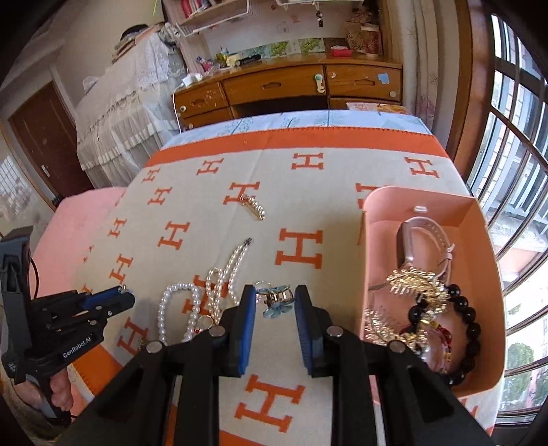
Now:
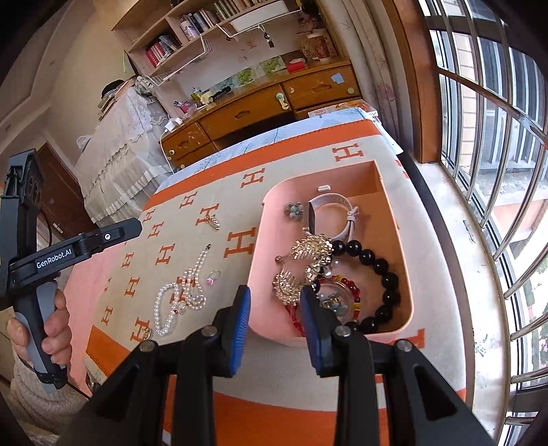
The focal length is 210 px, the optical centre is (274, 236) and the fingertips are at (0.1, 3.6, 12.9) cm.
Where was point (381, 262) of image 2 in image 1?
[471, 311]
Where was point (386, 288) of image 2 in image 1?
[470, 338]
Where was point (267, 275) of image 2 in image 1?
[364, 308]
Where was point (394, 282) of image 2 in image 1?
[477, 333]
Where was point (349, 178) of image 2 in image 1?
[443, 207]
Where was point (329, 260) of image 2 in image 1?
[444, 308]
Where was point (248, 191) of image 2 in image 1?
[303, 177]
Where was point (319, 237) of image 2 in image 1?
[430, 276]
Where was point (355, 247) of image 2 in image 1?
[456, 293]
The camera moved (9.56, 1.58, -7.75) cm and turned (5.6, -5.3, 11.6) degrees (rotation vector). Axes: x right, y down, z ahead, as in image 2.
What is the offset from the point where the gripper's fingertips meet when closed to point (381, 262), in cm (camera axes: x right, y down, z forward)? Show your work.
Same point in image 1: (471, 311)
Lens distortion: too large to triangulate
Depth ~ 16.5 cm
Right of the camera ~ 9.3 cm
Down from the camera ~ 2.2 cm
Offset = (right, down, depth) - fingertips = (9.3, 2.2, 16.5) - (0.1, 3.6, 12.9) = (9.2, -1.4, 3.6) cm
Is that point where the fingertips would close? no
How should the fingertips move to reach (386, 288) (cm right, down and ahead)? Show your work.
Same point in image 1: (470, 338)
Lens distortion: too large to triangulate
Depth ~ 15.6 cm
Right of the camera ~ 9.5 cm
Down from the camera ~ 4.4 cm
Offset = (right, down, depth) - fingertips = (9.5, 4.4, 15.6) - (0.1, 3.6, 12.9) = (9.4, 0.8, 2.7) cm
Is that point where the fingertips would close? no
